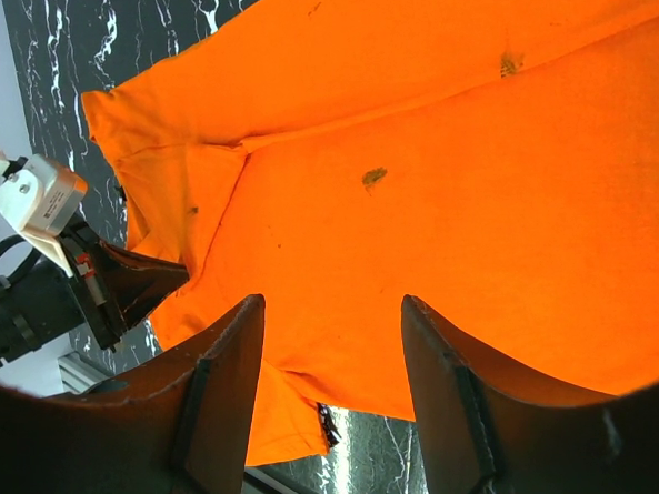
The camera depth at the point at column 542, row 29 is 21.7cm.
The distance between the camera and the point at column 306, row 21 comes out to 29.6cm.
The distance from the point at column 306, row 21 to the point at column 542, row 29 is 15.4cm.
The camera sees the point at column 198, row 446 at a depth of 7.9cm.
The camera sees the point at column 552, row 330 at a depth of 25.1cm.
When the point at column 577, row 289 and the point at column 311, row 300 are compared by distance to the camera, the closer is the point at column 577, row 289.
